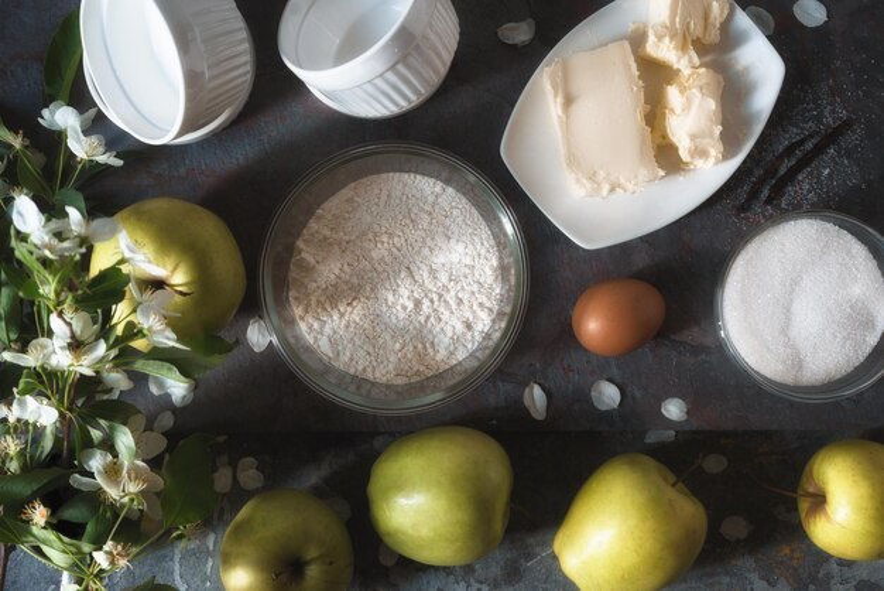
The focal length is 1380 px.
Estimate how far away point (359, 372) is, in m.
0.861
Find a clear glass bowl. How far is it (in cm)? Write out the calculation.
Pixel: (300, 219)
Edges: (390, 143), (396, 412)
Span in pixels = √((396 - 390)² + (412 - 143)²) = 269 px
True span ≈ 16.9 cm
Distance = focal length · true span / span in pixels = 1380 · 16.9 / 269 = 86.7 cm
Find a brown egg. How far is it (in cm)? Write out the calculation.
Pixel: (617, 316)
Edges: (574, 331), (663, 301)
Span in pixels = √((663 - 574)² + (331 - 301)²) = 94 px
True span ≈ 5.7 cm
Distance = focal length · true span / span in pixels = 1380 · 5.7 / 94 = 83.7 cm
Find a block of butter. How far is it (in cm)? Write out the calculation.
Pixel: (602, 119)
Edges: (585, 51), (619, 190)
Span in pixels = √((619 - 585)² + (190 - 51)²) = 143 px
True span ≈ 8.7 cm
Distance = focal length · true span / span in pixels = 1380 · 8.7 / 143 = 84.0 cm
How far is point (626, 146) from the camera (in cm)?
83.3
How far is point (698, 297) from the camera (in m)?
0.870
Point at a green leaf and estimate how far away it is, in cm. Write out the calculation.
Pixel: (62, 58)
Edges: (54, 99), (74, 10)
Span in pixels = √((74 - 54)² + (99 - 10)²) = 91 px
True span ≈ 5.6 cm
Distance = focal length · true span / span in pixels = 1380 · 5.6 / 91 = 84.9 cm
